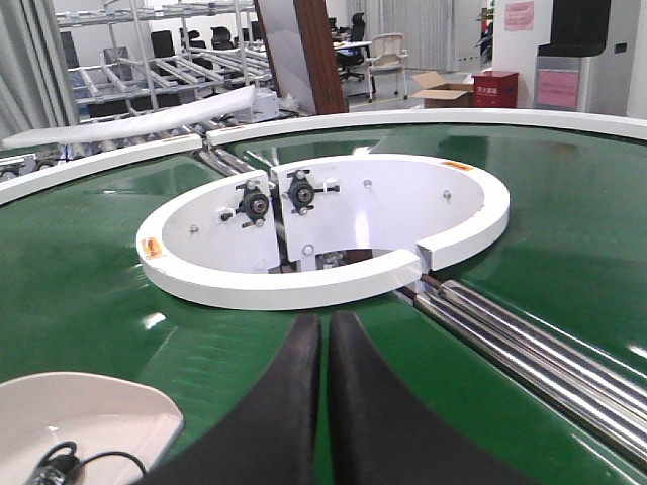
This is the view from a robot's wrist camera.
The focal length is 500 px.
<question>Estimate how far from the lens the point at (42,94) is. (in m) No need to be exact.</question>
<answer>approx. 2.38 metres</answer>
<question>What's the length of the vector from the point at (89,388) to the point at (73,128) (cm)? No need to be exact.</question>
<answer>approx. 188 centimetres</answer>
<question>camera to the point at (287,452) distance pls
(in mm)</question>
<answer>approx. 64 millimetres</answer>
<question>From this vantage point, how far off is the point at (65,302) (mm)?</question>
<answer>approx. 716 millimetres</answer>
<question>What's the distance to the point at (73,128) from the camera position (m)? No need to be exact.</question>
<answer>approx. 2.08 metres</answer>
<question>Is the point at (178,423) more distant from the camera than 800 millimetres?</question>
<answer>no</answer>
